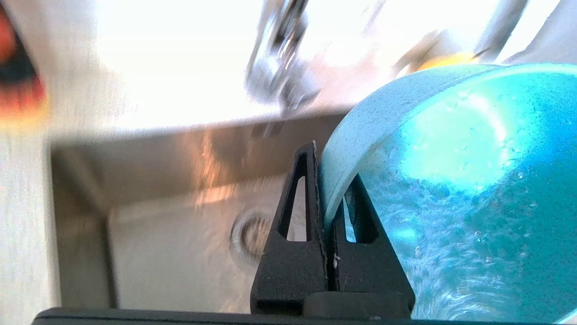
- What's the depth of point 160,37 in this frame? (Unit: mm)
- 346 mm.
- Point 125,276 is how far from the camera? (Unit: mm)
- 448 mm.
- Point 166,209 — depth? (Unit: mm)
- 508 mm.
- How much distance lies between point 104,120 and point 345,74, point to point? (Unit: mm)
- 361 mm.
- between point 104,120 and point 434,281 which is further from camera
- Point 104,120.
- What's the depth of point 345,74 in this frame? (Unit: mm)
- 498 mm.
- what depth is point 414,177 at
(Unit: mm)
- 142 mm.
